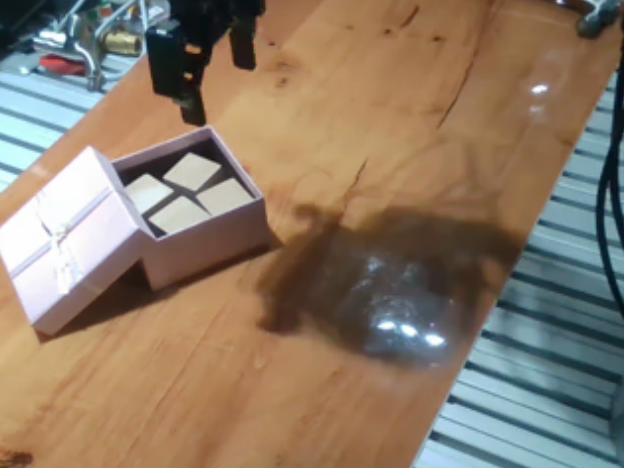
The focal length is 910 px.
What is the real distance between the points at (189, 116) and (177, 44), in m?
0.079
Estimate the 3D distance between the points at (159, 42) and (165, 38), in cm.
0.8
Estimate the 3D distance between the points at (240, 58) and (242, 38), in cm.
2.3
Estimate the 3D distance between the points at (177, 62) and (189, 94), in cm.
4.4
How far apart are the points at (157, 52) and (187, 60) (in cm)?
3.6
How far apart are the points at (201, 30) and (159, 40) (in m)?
0.044
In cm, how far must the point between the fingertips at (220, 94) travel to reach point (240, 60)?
4.4
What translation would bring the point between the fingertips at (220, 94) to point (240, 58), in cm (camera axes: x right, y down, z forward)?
1.6, -3.7, 1.9
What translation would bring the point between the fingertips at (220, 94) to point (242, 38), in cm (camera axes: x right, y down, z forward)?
2.0, -5.1, 0.0
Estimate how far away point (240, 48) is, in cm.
84.9
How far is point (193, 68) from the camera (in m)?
0.766
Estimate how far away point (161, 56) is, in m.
0.742
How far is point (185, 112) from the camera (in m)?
0.792
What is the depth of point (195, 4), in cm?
73.9
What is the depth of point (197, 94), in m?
0.782
